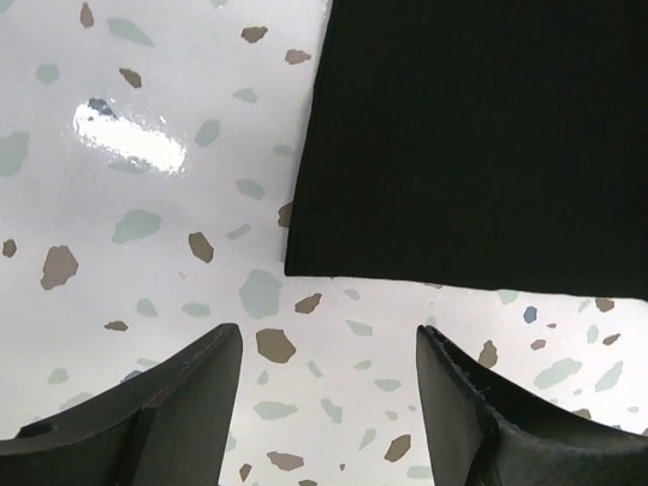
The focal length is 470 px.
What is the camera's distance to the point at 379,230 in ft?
0.650

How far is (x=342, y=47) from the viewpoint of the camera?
0.170 m

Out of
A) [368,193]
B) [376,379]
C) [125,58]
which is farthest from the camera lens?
[376,379]

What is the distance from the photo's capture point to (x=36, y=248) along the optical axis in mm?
186

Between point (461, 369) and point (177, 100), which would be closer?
point (461, 369)

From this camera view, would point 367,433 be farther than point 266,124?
Yes

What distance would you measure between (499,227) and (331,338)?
0.092 meters

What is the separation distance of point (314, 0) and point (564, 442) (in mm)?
156

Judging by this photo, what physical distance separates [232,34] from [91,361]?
0.484 feet

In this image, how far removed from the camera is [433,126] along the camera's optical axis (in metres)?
0.185

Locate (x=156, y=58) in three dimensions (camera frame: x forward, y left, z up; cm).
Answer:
(16.6, 5.7, 6.3)

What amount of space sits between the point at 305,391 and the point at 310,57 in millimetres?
151

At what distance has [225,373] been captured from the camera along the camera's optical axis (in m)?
0.129

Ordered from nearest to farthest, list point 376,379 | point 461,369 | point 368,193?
point 461,369 < point 368,193 < point 376,379

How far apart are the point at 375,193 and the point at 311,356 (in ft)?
0.275

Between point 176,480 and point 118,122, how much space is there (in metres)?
0.128

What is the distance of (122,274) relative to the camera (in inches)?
7.63

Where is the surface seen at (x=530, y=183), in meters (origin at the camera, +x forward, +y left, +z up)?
(0.199, -0.090, 0.026)

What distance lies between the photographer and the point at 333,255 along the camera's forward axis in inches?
7.91

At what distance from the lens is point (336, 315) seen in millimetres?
214

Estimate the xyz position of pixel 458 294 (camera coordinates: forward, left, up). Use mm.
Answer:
(218, -64, -24)

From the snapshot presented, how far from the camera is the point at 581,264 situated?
0.712 feet
